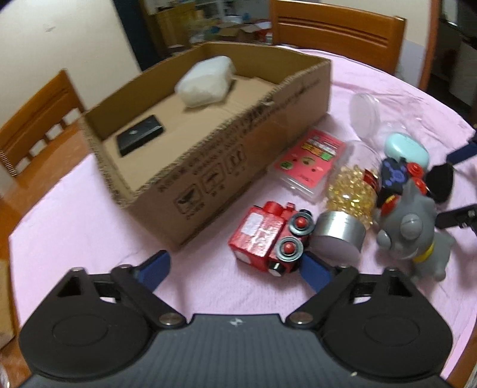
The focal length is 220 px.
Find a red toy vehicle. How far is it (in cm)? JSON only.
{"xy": [269, 240], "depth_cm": 14.6}
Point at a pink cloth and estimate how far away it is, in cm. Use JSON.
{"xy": [75, 226], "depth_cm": 21.9}
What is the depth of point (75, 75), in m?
1.243
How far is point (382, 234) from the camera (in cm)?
13.3
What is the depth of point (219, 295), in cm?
15.6
